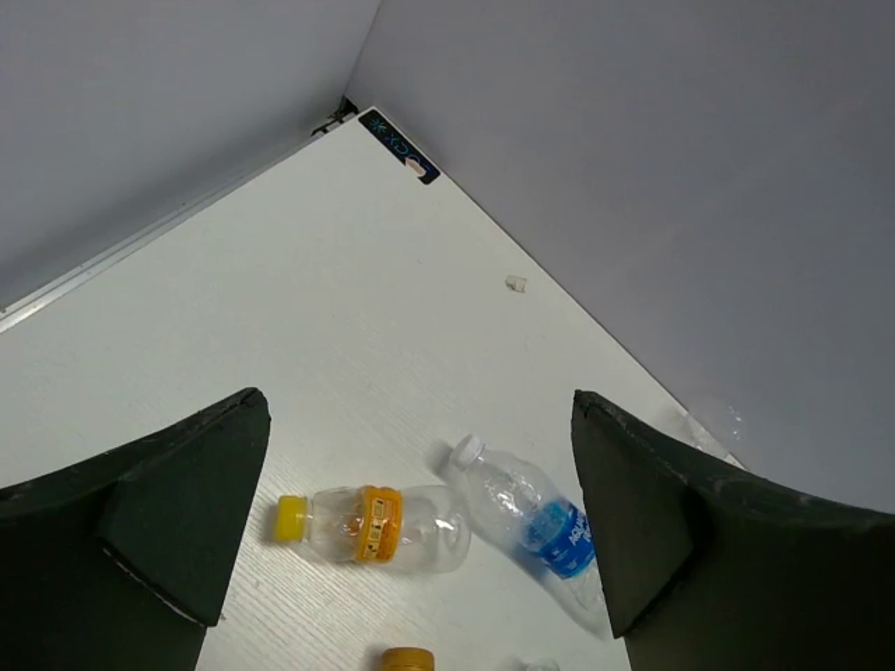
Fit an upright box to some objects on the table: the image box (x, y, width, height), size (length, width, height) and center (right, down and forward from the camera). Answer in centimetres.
1. plastic bottle: [274, 485, 197, 88], [14.3, 6.1, 5.7], [-5.9, 14.5, 42.0] cm

